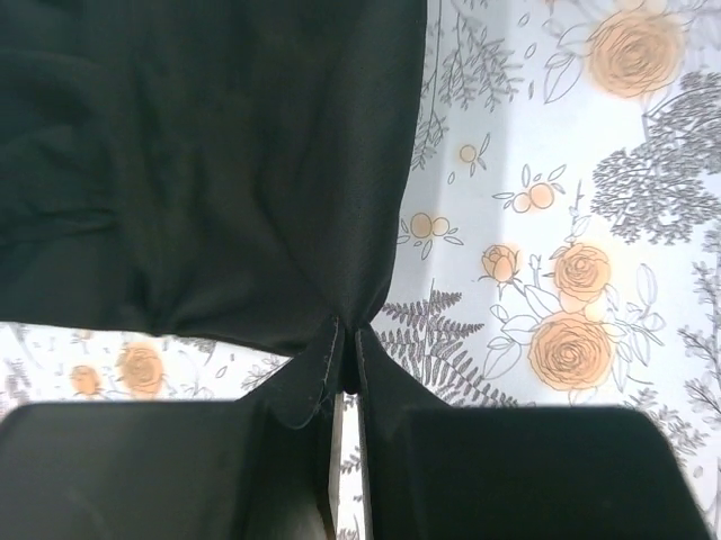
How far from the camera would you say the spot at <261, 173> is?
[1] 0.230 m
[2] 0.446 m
[1] 0.230 m
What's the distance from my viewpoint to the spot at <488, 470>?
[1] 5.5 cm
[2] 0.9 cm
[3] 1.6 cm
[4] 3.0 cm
[4] 3.0 cm
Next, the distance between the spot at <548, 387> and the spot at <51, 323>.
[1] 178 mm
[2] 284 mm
[2] 284 mm
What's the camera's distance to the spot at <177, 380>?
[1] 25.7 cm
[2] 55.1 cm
[1] 25.7 cm
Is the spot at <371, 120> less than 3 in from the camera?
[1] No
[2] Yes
[1] No
